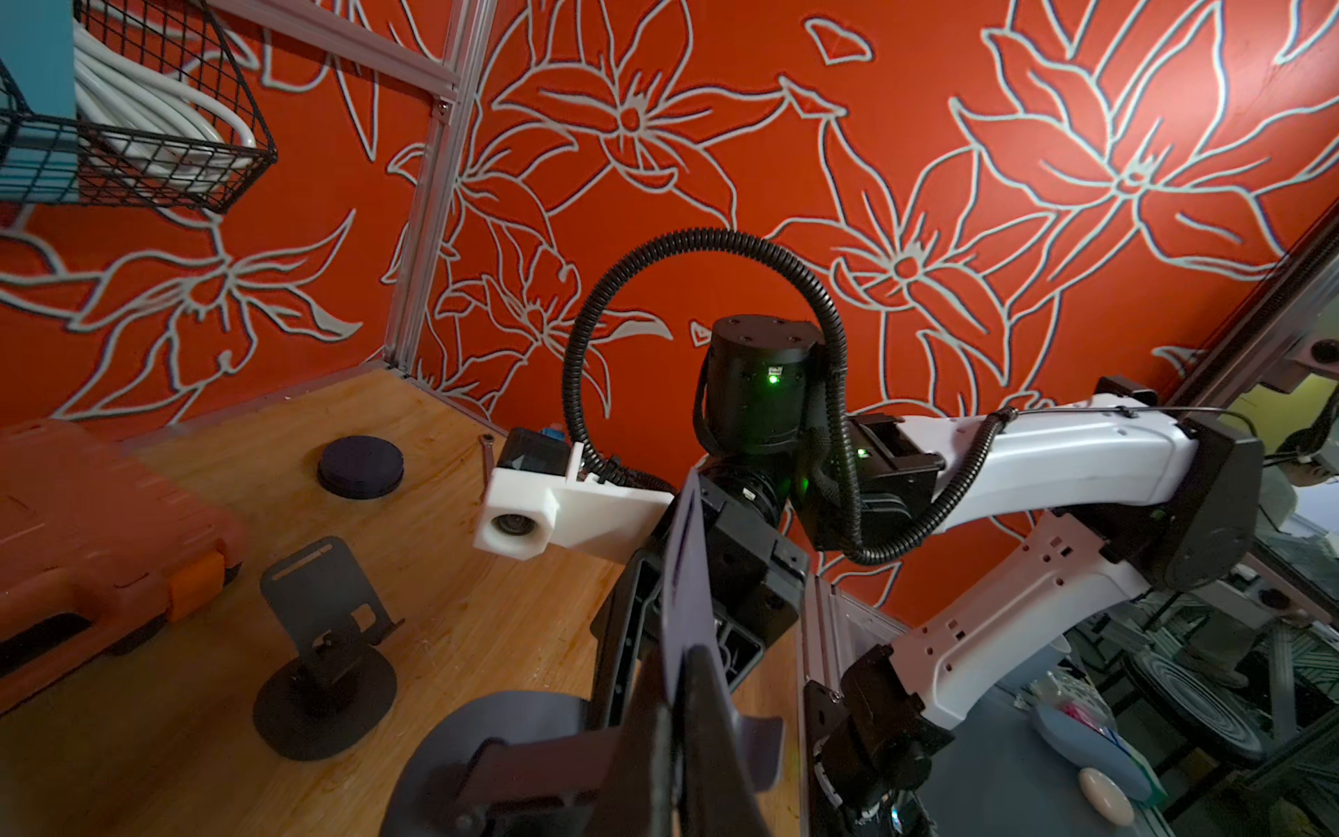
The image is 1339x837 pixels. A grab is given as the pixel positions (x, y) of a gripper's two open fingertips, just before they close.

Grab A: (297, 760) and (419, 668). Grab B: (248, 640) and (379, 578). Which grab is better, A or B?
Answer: B

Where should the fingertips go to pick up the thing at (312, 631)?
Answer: [[268, 665], [379, 585]]

